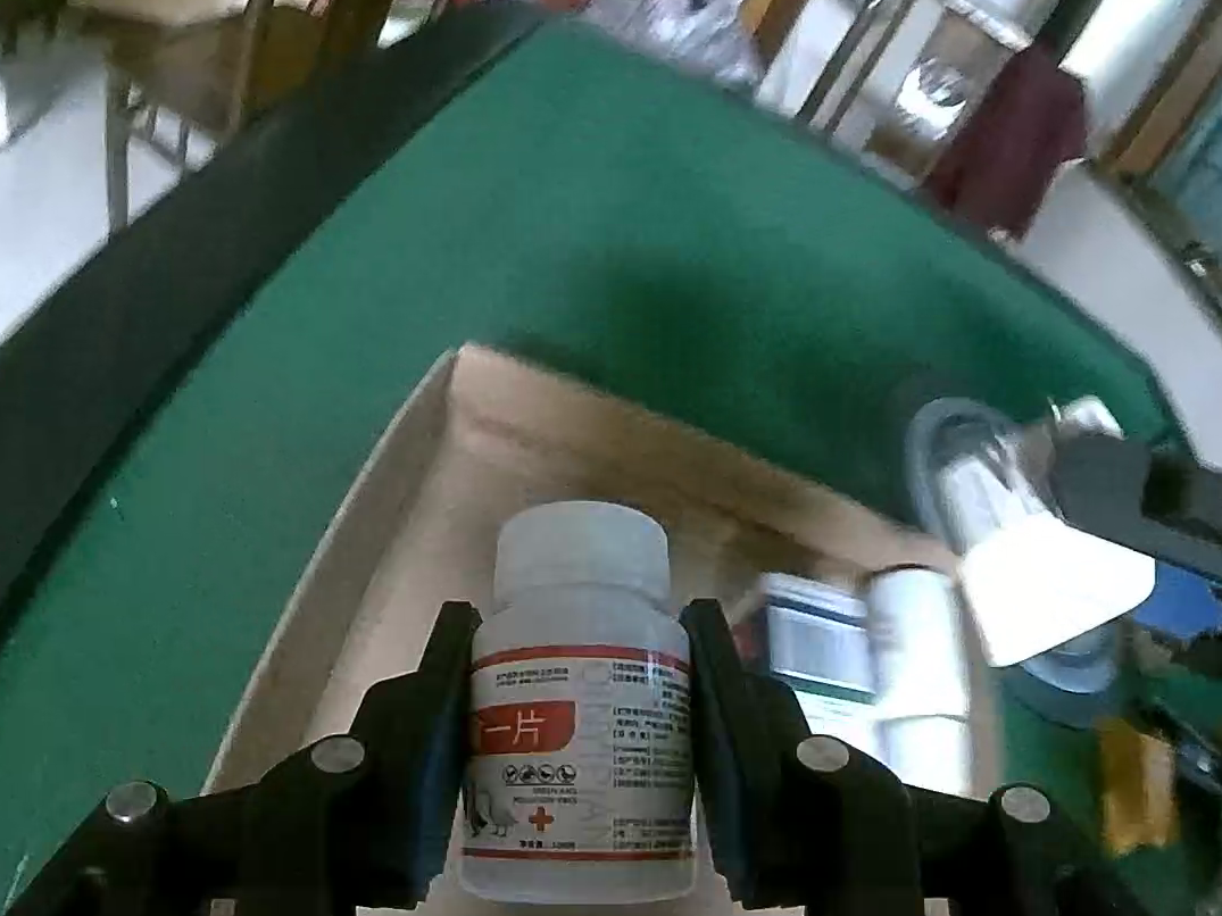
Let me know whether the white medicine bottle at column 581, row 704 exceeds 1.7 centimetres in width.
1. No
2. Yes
2

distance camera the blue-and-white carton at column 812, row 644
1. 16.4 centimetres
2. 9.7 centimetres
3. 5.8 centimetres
1

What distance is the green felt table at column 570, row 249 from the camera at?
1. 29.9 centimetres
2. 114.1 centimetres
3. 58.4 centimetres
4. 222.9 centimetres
1

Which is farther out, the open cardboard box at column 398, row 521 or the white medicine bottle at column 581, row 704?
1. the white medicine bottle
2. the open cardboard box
2

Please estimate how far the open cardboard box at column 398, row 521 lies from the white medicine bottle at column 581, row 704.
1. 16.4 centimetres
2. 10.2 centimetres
2

